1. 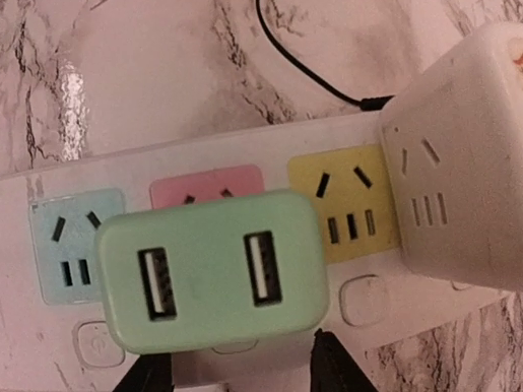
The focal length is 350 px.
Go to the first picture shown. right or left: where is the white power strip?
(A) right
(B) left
B
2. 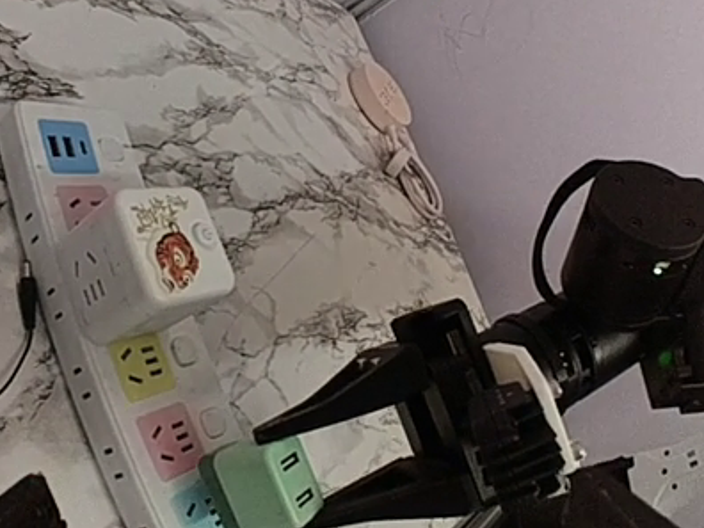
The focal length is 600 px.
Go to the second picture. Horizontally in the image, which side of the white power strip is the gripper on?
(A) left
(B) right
B
